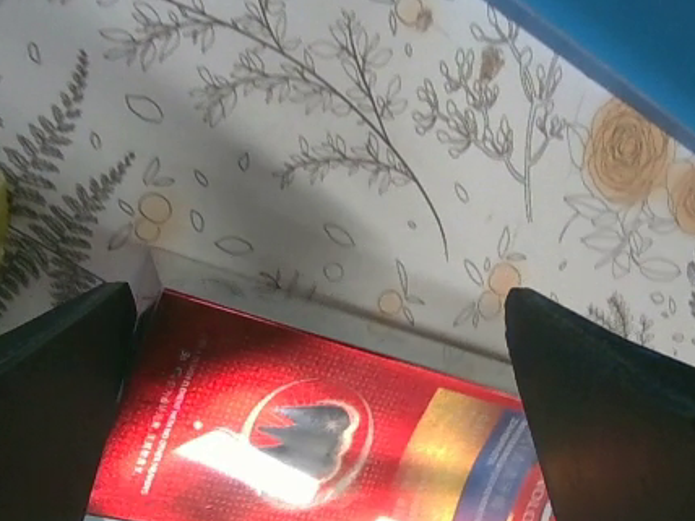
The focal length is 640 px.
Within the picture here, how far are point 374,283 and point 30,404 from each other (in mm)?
118

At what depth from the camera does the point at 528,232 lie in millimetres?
217

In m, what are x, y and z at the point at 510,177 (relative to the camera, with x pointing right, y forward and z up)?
(0.054, 0.210, 0.027)

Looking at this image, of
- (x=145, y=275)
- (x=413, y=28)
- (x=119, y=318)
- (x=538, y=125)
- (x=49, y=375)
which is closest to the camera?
(x=49, y=375)

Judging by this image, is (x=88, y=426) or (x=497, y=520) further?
(x=497, y=520)

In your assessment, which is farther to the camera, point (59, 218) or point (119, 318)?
point (59, 218)

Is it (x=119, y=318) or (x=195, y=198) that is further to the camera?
(x=195, y=198)

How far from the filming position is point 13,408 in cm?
9.3

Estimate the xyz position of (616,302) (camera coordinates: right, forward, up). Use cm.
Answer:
(9.9, 23.8, -1.5)

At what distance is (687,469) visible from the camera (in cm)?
7.8

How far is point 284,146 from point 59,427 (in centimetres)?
10.0

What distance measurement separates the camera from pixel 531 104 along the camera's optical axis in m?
0.207

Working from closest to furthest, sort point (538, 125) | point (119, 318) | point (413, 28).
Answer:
point (119, 318)
point (413, 28)
point (538, 125)

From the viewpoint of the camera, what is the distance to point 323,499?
0.164 metres

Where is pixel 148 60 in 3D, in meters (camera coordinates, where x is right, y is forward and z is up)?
(-0.052, 0.163, 0.053)

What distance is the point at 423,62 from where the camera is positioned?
0.625 ft

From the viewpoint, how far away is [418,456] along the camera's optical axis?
0.566 ft

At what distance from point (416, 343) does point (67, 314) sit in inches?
4.01

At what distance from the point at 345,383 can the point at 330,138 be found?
72 mm

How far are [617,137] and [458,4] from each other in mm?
76

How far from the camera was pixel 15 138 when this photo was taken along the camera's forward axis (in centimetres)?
15.6

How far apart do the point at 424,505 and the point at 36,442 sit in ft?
0.360

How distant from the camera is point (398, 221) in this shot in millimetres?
199
